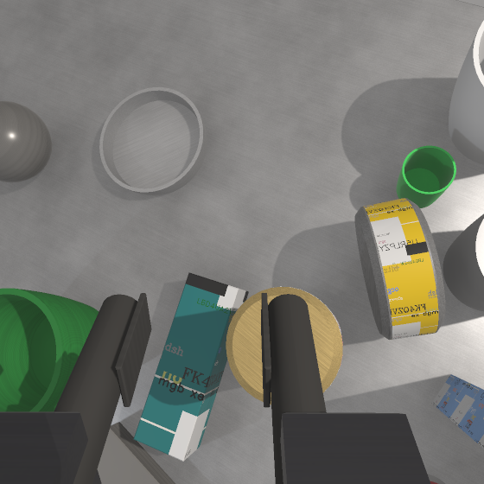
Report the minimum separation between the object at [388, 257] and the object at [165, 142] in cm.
~13 centimeters
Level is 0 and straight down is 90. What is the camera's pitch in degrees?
~74 degrees
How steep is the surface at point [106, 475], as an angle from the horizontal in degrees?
~0 degrees
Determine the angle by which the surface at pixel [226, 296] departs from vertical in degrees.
~90 degrees
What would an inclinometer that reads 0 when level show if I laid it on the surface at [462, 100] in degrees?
~88 degrees
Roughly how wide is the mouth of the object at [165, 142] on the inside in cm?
~8 centimeters
